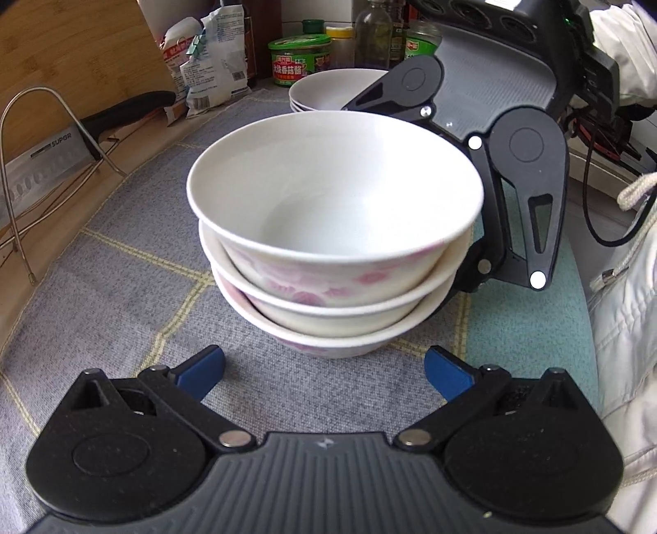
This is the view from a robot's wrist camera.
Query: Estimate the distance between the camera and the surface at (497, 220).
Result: It's 12.4cm away.
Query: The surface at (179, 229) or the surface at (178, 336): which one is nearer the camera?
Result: The surface at (178, 336) is closer to the camera.
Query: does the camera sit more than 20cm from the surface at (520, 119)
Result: No
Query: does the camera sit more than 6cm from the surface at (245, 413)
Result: Yes
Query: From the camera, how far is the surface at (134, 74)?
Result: 24.0cm or so.
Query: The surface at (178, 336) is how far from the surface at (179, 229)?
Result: Straight line: 9.4cm.
